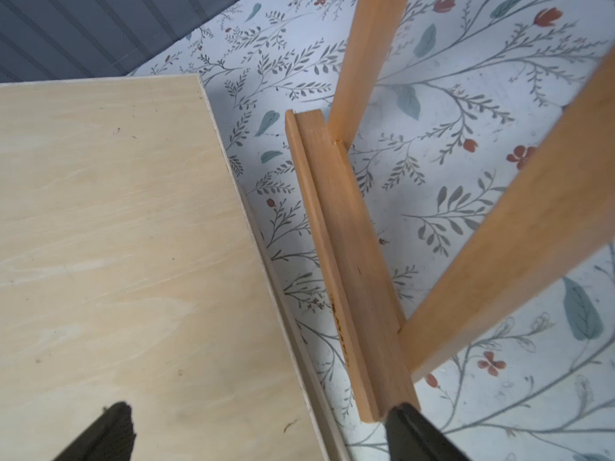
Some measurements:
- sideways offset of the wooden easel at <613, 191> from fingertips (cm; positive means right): 6.0
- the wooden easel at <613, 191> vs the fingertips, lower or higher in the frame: higher
